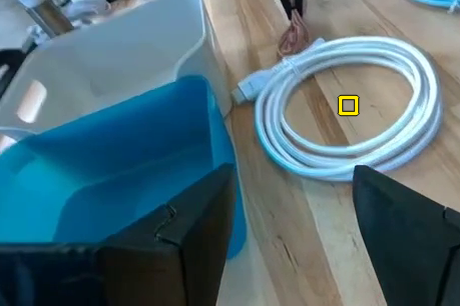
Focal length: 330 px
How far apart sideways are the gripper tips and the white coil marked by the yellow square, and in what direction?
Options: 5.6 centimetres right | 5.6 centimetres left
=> 5.6 centimetres right
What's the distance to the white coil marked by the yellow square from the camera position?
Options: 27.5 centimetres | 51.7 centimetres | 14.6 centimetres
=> 27.5 centimetres
